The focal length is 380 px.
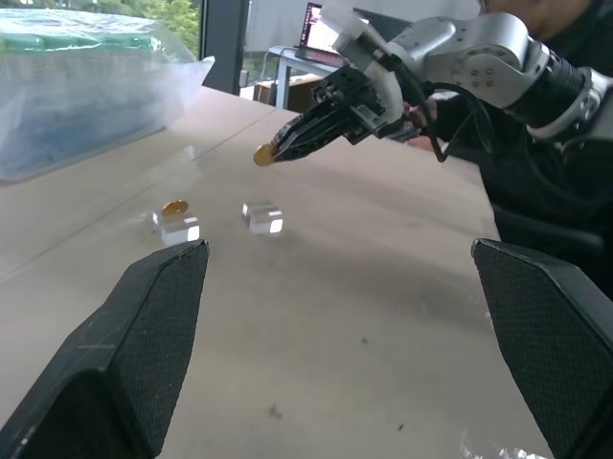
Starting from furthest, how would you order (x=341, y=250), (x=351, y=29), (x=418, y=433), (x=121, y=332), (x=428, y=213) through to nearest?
(x=428, y=213) → (x=341, y=250) → (x=351, y=29) → (x=418, y=433) → (x=121, y=332)

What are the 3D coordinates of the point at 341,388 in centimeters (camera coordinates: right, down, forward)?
(2.3, 9.3, 22.7)

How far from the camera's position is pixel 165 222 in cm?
32.2

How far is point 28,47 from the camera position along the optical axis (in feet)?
1.127

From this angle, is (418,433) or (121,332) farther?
(418,433)

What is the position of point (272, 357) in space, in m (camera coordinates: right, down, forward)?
(-0.019, 0.077, 0.237)

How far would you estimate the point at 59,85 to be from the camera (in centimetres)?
38.1

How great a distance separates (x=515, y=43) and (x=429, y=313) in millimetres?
223

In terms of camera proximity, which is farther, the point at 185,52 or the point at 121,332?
the point at 185,52

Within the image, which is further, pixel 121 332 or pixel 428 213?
pixel 428 213

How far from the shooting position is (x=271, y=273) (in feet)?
1.009

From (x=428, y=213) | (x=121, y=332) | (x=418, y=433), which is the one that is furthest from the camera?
(x=428, y=213)

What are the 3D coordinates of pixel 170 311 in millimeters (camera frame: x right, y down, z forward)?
(-26, 15, 75)

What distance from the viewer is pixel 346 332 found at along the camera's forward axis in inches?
10.51

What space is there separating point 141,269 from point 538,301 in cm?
7.9

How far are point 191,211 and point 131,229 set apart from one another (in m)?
0.060

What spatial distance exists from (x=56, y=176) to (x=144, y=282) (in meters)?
0.370

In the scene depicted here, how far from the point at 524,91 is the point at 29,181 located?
0.446m

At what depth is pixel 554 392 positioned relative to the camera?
2.70 inches

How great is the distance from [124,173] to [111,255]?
0.478ft

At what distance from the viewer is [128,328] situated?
61 mm

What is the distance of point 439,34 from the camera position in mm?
313

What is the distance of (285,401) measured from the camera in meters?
0.212
